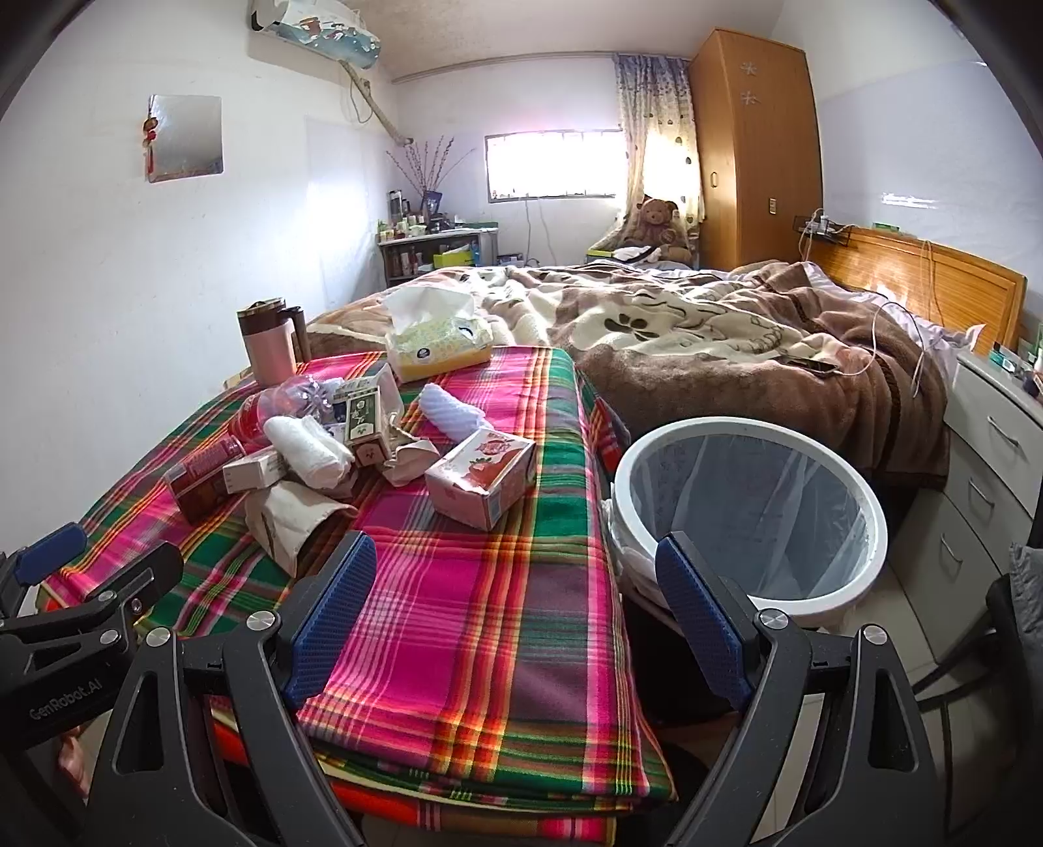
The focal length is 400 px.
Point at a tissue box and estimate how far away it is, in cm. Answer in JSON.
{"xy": [487, 472], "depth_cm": 27.1}
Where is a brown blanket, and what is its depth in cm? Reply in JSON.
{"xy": [744, 342], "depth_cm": 78.2}
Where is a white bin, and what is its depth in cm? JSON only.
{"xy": [776, 513], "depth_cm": 34.6}
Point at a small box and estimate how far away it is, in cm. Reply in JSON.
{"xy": [262, 468], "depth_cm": 24.5}
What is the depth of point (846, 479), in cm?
26.6
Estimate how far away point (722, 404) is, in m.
0.599
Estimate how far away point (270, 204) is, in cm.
136.5
